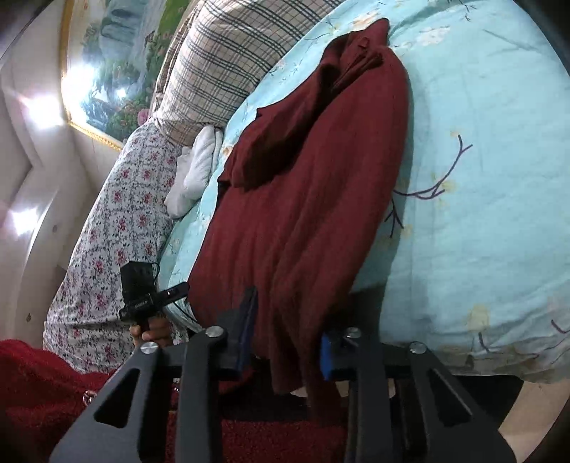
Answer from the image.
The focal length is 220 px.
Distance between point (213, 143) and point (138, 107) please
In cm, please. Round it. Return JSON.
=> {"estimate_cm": 78}
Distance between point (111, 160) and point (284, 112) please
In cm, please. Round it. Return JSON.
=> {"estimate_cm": 205}
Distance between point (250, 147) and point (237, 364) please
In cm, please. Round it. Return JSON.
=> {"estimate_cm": 27}
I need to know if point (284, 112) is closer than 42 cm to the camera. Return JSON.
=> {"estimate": true}
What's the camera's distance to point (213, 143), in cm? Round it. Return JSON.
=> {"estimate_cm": 78}
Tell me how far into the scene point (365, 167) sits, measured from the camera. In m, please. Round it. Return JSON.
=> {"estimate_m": 0.11}
